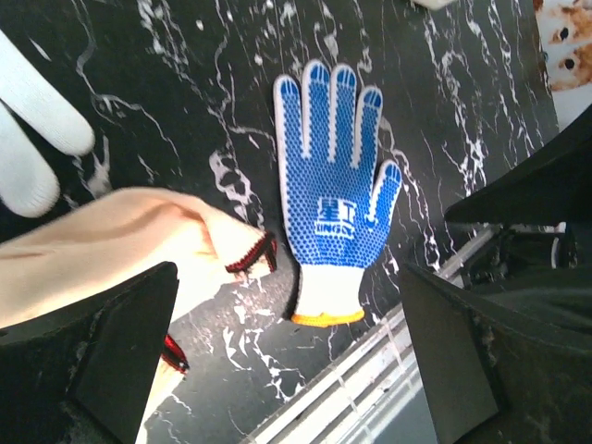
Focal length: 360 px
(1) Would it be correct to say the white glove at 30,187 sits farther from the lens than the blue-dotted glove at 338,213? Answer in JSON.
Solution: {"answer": "no"}
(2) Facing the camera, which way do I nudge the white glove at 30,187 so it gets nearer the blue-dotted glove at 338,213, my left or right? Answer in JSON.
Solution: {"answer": "left"}
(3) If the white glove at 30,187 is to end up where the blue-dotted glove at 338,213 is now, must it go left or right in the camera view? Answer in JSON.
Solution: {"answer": "right"}
